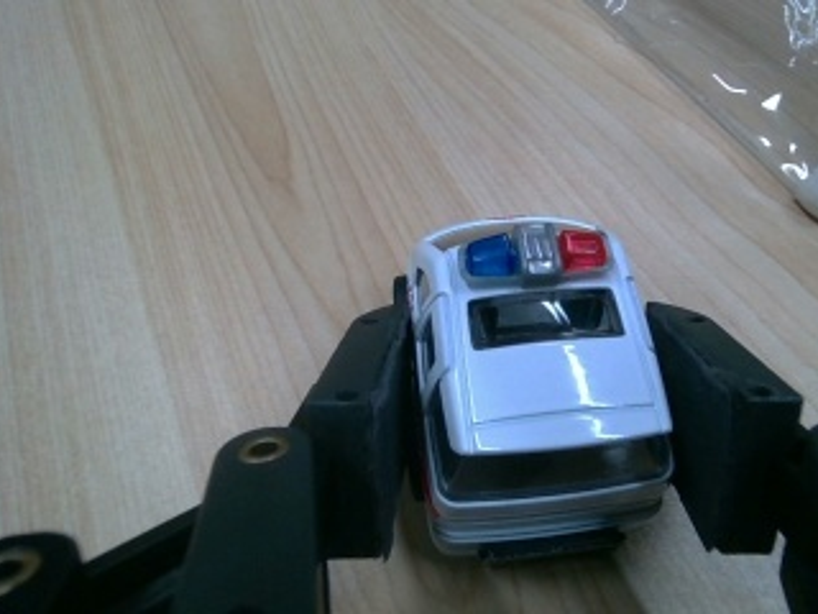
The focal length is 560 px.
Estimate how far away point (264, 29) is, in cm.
18.0
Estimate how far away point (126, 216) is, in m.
0.140
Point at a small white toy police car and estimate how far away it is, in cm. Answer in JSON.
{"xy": [545, 425], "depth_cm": 6.9}
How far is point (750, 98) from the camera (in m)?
0.162
